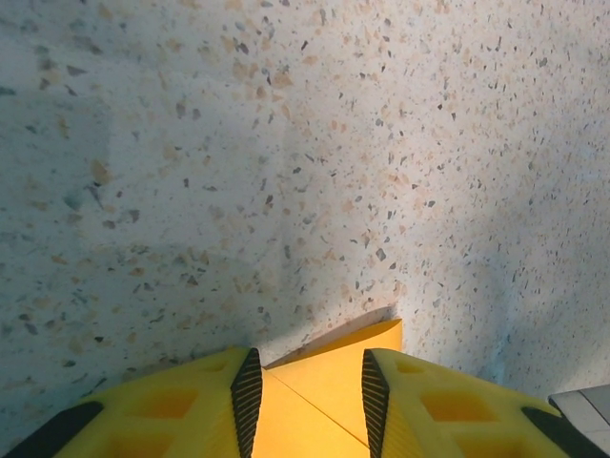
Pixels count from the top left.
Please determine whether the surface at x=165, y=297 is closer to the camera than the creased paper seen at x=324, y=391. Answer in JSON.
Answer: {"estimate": true}
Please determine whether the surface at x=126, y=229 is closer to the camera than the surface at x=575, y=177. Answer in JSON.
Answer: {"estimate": true}
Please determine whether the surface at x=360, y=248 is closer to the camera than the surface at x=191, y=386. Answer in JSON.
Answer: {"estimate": false}
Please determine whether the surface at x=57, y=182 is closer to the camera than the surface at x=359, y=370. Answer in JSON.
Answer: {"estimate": true}
